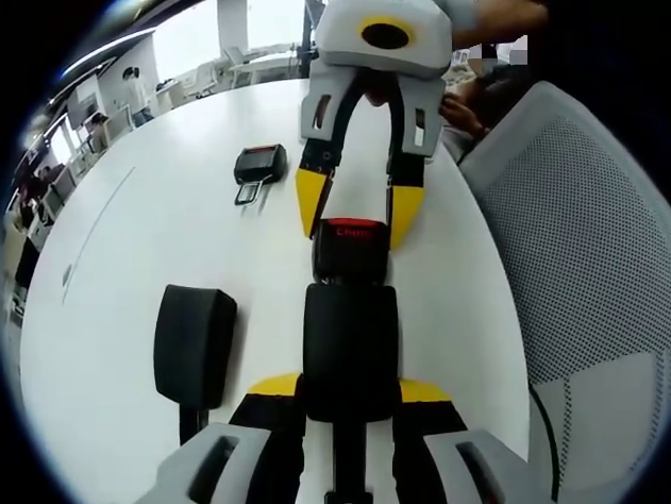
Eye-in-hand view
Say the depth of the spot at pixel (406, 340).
I'd say 5.4 in.

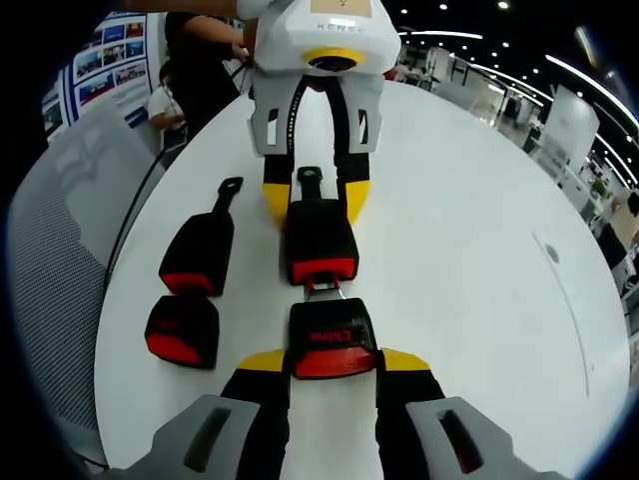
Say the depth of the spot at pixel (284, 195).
I'd say 6.3 in.

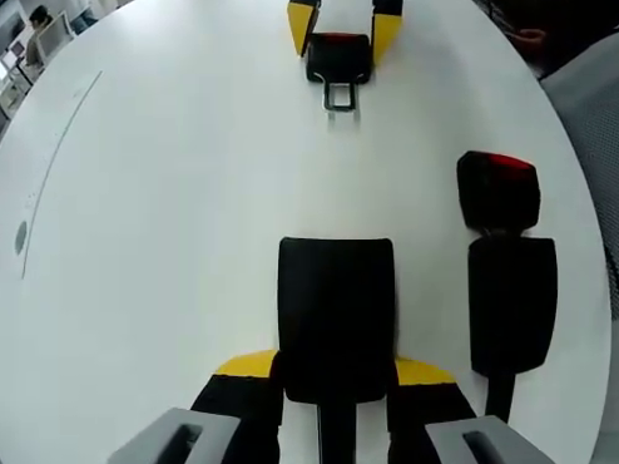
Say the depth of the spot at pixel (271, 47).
I'd say 8.0 in.

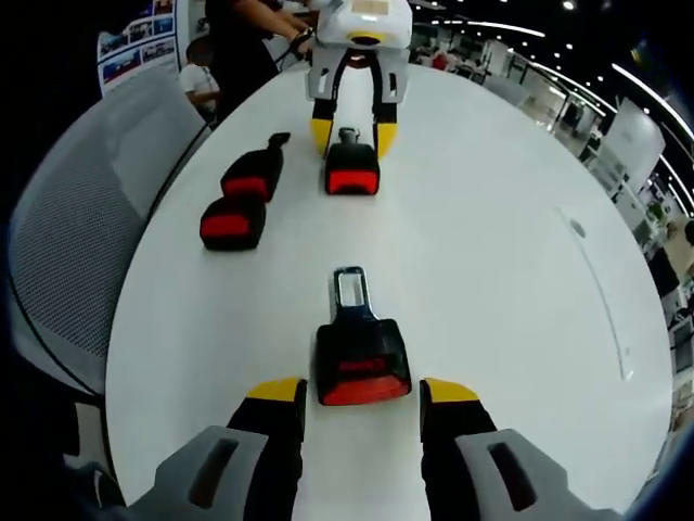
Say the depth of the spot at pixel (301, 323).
I'd say 6.0 in.

